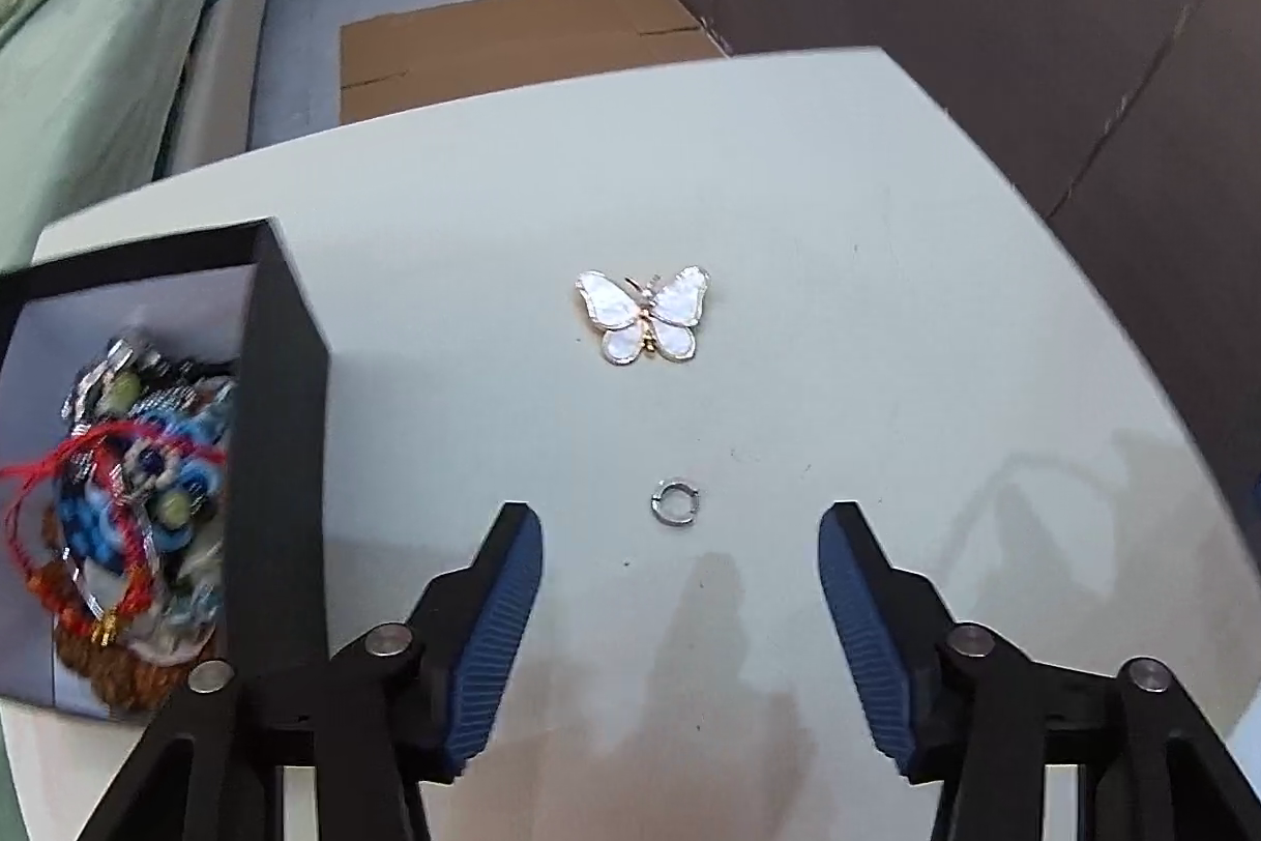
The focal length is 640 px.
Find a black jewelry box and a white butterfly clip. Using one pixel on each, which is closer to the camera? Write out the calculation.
Black jewelry box: pixel (207, 292), depth ~ 13.3 cm
White butterfly clip: pixel (650, 316), depth ~ 19.3 cm
Comparison: 13.3 < 19.3
Closer to the camera: black jewelry box
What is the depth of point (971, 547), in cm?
16.9
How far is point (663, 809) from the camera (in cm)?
12.3
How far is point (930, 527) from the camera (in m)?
0.17
